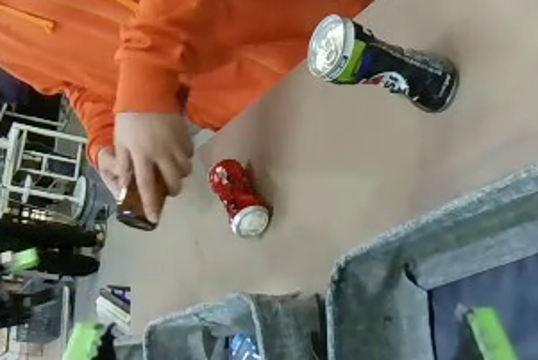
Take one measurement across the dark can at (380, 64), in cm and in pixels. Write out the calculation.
True size ≈ 14.3 cm
Endpoints: (309, 41), (457, 90)
Size in pixels = sqrt((457 - 309)^2 + (90 - 41)^2) = 156 px
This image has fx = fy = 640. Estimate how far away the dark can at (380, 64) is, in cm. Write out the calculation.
Depth = focal length * true size / size in pixels = 640 * 14.3 / 156 = 58.7 cm
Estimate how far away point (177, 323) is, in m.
0.758
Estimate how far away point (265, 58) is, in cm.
98.6
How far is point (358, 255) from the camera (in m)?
0.518
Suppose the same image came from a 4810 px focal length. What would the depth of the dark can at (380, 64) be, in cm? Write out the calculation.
Depth = focal length * true size / size in pixels = 4810 * 14.3 / 156 = 440.9 cm
